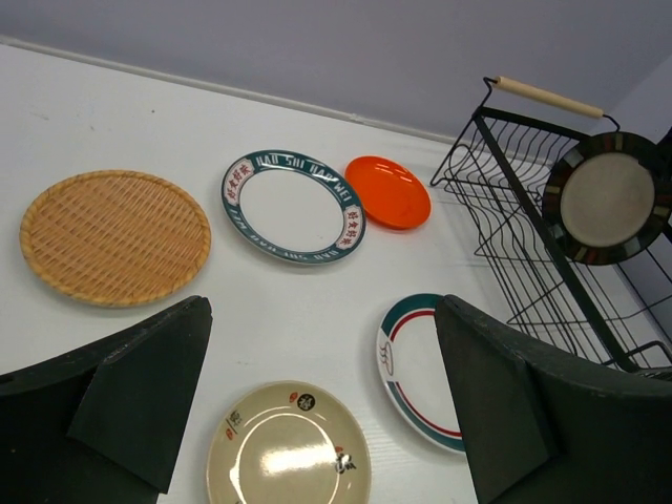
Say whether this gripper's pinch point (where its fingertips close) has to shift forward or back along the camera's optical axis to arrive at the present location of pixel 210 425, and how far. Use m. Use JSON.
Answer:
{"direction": "forward", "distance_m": 0.220}

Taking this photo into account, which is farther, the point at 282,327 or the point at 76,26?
the point at 76,26

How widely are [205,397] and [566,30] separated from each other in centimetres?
82.4

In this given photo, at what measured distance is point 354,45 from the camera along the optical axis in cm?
67.6

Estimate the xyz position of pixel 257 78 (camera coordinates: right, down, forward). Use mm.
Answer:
(-137, -304, 692)

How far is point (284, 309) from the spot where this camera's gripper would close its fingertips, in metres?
0.327

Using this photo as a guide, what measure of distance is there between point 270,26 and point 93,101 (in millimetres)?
279

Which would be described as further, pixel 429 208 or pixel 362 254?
pixel 429 208

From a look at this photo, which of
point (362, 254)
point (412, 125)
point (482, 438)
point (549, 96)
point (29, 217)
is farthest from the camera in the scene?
point (412, 125)

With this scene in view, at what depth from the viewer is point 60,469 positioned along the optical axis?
0.071 meters

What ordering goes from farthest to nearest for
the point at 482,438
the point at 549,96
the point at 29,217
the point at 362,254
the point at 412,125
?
the point at 412,125 → the point at 549,96 → the point at 362,254 → the point at 29,217 → the point at 482,438

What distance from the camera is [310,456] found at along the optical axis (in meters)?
0.386

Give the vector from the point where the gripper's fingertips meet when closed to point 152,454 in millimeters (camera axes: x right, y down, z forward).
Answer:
(-42, 34, -45)

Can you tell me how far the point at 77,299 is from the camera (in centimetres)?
37.0

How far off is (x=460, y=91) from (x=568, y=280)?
1.569ft

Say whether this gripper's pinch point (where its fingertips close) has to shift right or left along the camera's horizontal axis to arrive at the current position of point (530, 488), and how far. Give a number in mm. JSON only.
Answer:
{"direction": "right", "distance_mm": 45}

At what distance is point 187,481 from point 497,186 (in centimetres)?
68.6

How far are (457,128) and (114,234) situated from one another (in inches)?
27.27

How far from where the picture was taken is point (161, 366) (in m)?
0.109

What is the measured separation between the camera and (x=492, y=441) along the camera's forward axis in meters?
0.099

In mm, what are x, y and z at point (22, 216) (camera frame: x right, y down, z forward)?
(-323, -42, 415)

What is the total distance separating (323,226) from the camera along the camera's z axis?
22.07 inches

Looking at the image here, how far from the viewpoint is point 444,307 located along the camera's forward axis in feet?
0.469

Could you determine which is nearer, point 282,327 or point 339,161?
point 282,327

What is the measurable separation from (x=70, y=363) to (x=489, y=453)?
99mm

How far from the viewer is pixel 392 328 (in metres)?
0.494

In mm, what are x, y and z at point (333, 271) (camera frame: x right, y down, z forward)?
(-7, 17, 528)
